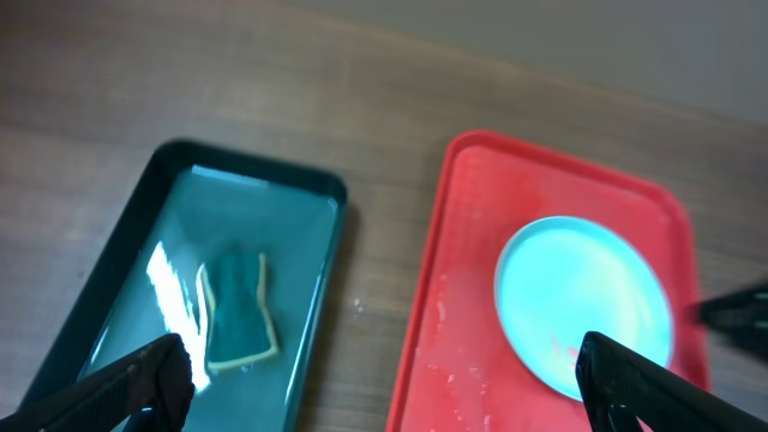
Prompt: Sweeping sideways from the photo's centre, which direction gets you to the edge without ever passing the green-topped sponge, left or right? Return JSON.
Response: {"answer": "right"}

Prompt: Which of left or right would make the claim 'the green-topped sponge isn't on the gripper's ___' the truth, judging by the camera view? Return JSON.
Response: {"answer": "right"}

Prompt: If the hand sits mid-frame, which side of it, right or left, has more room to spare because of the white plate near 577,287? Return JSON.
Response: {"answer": "left"}

